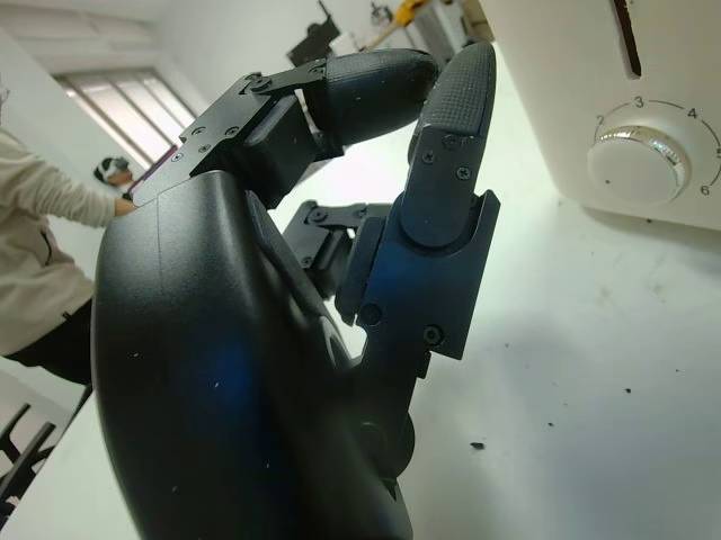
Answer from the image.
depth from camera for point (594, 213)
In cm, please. approximately 16.8 cm
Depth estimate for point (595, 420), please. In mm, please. approximately 113 mm
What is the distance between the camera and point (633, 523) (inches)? approximately 3.6 in
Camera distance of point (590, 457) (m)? approximately 0.107 m
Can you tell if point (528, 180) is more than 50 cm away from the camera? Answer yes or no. no
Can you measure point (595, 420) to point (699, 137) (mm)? approximately 93 mm
